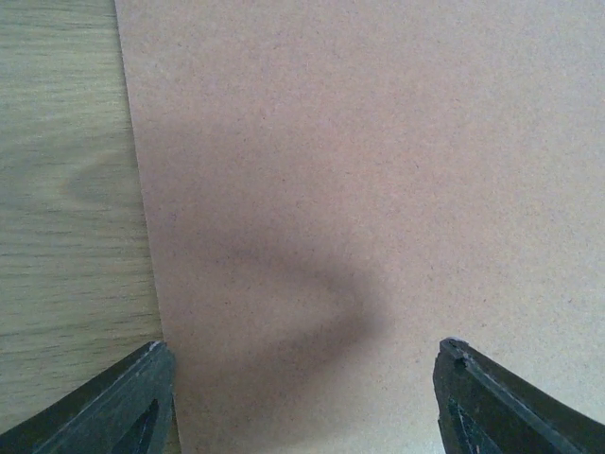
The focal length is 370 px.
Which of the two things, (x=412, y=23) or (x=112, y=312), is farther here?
(x=412, y=23)

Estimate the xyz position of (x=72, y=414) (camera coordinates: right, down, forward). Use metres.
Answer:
(-0.038, 0.030, 0.061)

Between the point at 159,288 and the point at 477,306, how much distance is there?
3.82 inches

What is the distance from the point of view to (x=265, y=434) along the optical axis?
101 mm

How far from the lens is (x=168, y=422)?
3.73 inches

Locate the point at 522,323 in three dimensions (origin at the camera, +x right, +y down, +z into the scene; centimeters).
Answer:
(7.4, 3.1, 12.2)

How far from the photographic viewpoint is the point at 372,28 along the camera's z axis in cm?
12.0

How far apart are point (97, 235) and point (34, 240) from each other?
15 millimetres

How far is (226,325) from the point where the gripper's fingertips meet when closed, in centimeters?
2.3

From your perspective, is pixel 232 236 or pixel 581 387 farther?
pixel 581 387

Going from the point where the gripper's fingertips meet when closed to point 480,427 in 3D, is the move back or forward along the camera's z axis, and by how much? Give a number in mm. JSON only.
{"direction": "back", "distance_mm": 20}

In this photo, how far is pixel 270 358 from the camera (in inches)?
4.05

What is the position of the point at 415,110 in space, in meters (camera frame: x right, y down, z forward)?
(0.037, -0.040, 0.121)

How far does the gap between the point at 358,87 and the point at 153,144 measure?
64 mm

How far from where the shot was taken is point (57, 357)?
9.0cm

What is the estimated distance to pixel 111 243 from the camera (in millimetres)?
96

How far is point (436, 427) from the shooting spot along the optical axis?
112 mm

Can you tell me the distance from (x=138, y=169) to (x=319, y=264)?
5.7cm

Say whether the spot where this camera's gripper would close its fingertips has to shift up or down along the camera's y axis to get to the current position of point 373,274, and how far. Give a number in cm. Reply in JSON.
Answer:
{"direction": "up", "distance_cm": 2.1}

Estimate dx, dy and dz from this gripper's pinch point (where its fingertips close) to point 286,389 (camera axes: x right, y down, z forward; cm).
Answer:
(-0.5, 1.0, 0.8)

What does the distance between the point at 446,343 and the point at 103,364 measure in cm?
8.6

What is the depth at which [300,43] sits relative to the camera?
0.113 meters

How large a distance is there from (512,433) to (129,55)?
0.406ft

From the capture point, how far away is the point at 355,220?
11.3 cm
